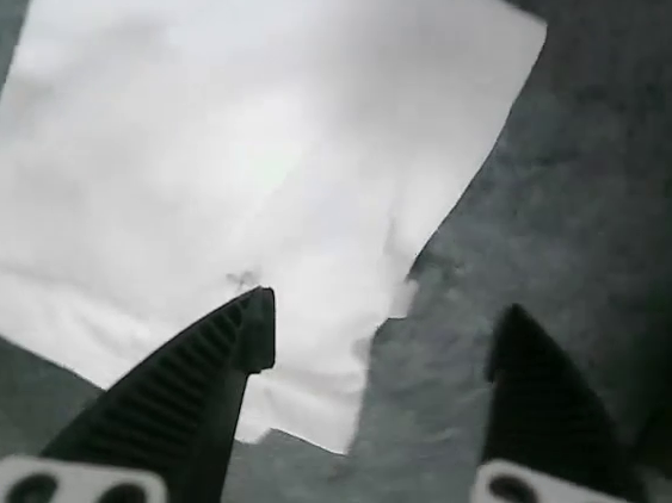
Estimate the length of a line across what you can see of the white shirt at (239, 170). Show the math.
Actual size ≈ 16.1 cm
Opposite edges: (6, 82), (427, 241)
Size in the image = √((427 - 6)² + (241 - 82)²) = 450 px
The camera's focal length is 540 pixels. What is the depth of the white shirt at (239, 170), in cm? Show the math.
Distance from the camera = focal length × actual size / size in the image = 540 × 16.1 / 450 = 19.3 cm
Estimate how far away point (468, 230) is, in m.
0.197
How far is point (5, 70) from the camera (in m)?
0.189
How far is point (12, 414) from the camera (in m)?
0.236
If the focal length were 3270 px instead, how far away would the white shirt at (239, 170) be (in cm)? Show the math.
Distance from the camera = focal length × actual size / size in the image = 3270 × 16.1 / 450 = 117.0 cm
